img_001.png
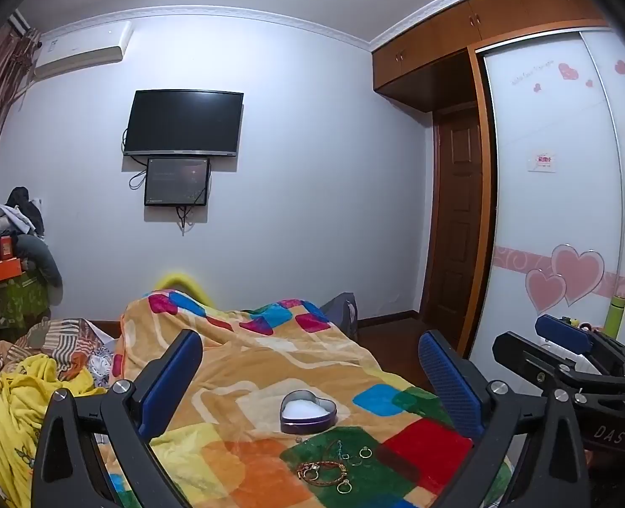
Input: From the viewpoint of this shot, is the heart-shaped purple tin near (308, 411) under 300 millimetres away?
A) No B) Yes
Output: A) No
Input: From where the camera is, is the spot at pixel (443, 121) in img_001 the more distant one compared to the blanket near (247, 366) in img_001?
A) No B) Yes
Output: B) Yes
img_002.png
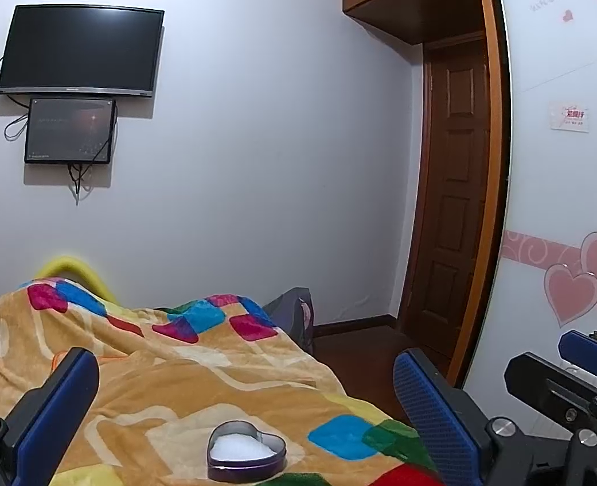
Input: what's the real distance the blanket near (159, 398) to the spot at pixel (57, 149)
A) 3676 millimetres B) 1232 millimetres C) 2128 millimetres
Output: B) 1232 millimetres
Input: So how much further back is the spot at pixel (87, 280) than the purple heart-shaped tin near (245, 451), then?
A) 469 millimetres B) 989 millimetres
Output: B) 989 millimetres
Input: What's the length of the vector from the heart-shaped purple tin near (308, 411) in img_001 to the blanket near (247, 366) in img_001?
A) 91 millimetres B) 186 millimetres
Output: B) 186 millimetres
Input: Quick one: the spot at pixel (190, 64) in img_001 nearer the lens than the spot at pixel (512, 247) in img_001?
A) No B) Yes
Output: A) No
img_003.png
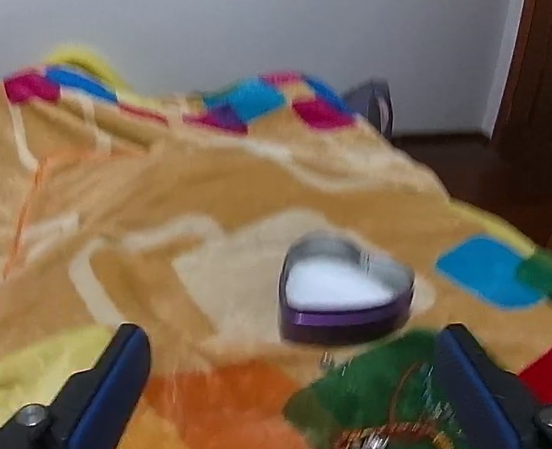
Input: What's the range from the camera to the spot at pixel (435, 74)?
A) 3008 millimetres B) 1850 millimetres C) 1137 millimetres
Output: B) 1850 millimetres
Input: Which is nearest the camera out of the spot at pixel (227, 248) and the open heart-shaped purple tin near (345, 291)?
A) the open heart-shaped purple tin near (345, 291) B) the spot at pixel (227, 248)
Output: A) the open heart-shaped purple tin near (345, 291)
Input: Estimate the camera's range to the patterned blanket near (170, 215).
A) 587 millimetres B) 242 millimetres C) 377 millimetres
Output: C) 377 millimetres
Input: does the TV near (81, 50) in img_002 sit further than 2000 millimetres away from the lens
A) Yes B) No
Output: B) No
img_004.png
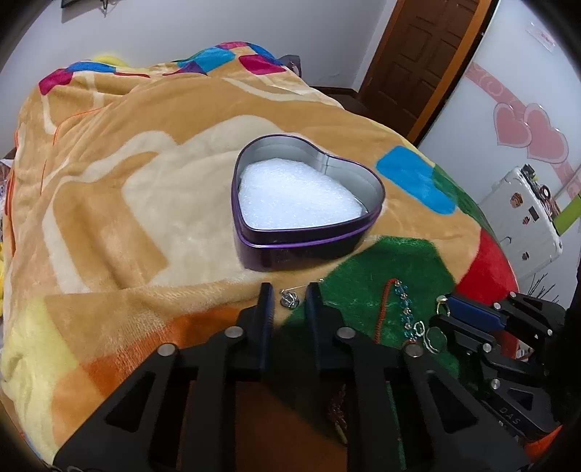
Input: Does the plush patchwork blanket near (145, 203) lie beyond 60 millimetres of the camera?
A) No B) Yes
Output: B) Yes
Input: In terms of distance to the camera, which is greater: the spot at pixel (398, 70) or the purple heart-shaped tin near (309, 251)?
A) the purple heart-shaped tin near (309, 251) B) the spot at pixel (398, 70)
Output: B) the spot at pixel (398, 70)
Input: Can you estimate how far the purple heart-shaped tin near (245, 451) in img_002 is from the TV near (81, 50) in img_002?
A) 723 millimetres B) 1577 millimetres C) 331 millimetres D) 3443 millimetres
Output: B) 1577 millimetres
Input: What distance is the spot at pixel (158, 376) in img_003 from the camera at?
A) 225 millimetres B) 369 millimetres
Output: A) 225 millimetres
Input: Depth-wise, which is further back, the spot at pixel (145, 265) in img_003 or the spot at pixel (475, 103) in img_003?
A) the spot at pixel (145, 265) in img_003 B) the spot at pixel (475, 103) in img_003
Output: B) the spot at pixel (475, 103) in img_003
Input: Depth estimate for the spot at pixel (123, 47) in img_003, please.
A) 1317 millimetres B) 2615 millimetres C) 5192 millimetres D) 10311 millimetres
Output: A) 1317 millimetres
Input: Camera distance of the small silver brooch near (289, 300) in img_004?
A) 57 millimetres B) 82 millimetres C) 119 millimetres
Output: C) 119 millimetres
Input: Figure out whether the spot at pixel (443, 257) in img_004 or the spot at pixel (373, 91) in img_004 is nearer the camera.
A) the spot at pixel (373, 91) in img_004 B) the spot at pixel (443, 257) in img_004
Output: B) the spot at pixel (443, 257) in img_004
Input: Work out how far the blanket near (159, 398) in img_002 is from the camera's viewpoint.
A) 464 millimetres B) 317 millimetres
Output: A) 464 millimetres
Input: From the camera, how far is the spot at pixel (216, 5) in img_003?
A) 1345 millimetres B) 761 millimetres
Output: A) 1345 millimetres
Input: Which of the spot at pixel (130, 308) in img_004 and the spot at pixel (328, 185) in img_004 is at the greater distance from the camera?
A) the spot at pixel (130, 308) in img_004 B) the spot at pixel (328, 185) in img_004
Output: B) the spot at pixel (328, 185) in img_004
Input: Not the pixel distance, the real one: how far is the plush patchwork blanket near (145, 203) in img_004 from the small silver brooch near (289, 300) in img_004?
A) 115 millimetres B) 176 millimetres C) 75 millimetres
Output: A) 115 millimetres
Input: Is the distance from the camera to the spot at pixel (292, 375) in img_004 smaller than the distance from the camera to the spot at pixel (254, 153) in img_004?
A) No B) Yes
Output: B) Yes
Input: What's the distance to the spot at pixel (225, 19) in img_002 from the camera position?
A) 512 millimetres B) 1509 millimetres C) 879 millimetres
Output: B) 1509 millimetres
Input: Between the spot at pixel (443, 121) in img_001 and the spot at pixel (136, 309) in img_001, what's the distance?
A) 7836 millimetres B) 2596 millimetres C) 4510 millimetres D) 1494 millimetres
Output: B) 2596 millimetres
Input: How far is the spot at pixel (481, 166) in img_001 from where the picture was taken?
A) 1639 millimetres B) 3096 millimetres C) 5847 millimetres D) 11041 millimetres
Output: A) 1639 millimetres
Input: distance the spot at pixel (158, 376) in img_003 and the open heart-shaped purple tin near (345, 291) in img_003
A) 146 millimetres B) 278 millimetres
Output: A) 146 millimetres
